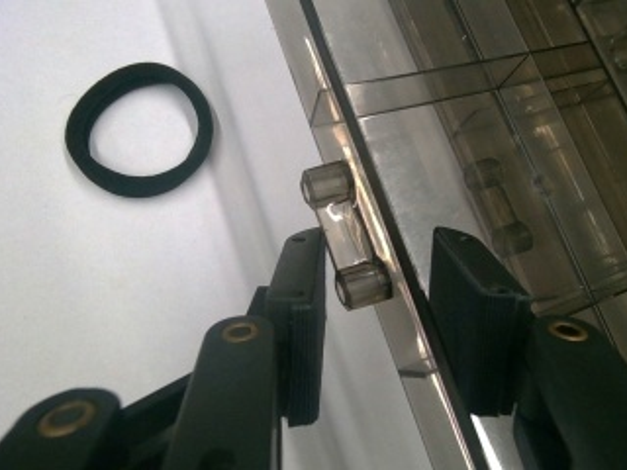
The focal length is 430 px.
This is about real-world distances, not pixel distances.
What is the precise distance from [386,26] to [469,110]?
59 mm

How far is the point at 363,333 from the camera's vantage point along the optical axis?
0.146 meters

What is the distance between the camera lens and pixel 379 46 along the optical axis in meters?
0.178

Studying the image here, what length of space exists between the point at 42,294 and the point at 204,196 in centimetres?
5.8

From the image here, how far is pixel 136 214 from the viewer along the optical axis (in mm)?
147

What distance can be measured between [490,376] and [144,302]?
110mm

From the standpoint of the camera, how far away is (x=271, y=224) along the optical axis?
6.00 inches

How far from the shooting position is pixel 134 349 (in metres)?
0.136

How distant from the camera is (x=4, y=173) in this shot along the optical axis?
0.145 meters

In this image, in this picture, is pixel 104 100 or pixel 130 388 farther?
pixel 104 100

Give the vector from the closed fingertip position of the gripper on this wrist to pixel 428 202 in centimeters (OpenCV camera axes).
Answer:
(2.7, -1.9, 5.0)

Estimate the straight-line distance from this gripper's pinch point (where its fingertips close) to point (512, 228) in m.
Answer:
0.055

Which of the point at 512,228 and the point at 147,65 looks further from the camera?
the point at 147,65

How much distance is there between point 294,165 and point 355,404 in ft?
0.284

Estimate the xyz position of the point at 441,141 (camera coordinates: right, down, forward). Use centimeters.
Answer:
(5.3, -3.8, 17.1)

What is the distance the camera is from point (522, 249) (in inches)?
5.14

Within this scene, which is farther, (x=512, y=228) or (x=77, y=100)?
(x=77, y=100)

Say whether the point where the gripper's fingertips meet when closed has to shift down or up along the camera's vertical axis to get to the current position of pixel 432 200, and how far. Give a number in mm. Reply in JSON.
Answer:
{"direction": "up", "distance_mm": 20}

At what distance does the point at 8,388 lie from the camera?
129mm

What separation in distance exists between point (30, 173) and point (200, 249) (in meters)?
0.061

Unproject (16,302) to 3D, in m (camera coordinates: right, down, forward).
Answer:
(-0.090, 0.021, 0.135)

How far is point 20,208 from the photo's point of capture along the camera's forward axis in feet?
0.469

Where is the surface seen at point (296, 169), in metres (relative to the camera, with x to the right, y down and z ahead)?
(-0.006, -0.024, 0.159)

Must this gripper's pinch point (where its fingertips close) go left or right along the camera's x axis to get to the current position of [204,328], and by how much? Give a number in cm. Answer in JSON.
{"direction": "left", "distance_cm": 5.2}

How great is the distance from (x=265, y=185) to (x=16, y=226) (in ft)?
0.261
